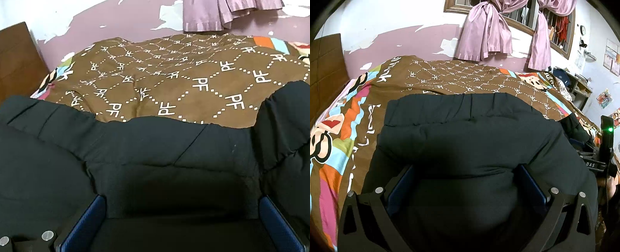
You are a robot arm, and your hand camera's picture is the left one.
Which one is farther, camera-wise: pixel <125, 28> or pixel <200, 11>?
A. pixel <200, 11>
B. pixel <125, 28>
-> B
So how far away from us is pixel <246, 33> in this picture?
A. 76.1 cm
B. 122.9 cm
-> A
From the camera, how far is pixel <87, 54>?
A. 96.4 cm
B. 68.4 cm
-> B
